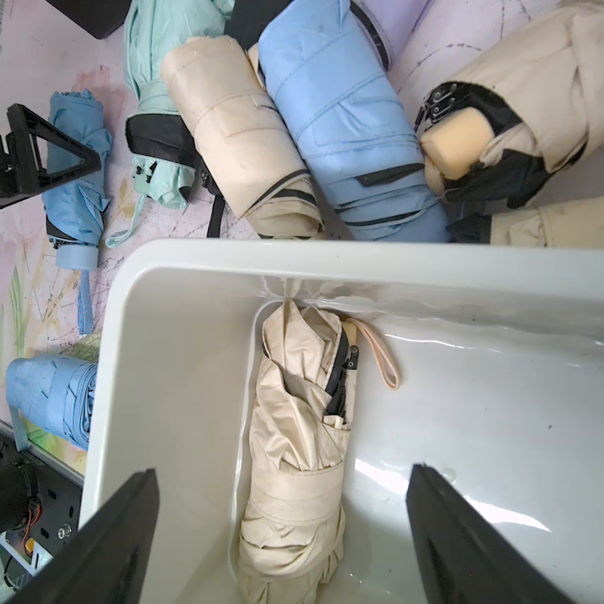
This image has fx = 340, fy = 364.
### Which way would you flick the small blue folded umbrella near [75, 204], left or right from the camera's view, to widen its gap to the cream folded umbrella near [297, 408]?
Left

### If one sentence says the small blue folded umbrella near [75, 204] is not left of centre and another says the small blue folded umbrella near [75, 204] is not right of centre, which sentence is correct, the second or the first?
The second

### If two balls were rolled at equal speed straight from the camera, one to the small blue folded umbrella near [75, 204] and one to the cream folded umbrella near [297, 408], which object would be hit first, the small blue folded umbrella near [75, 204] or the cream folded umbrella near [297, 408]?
The cream folded umbrella

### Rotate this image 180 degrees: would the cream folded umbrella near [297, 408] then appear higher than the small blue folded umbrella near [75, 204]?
Yes

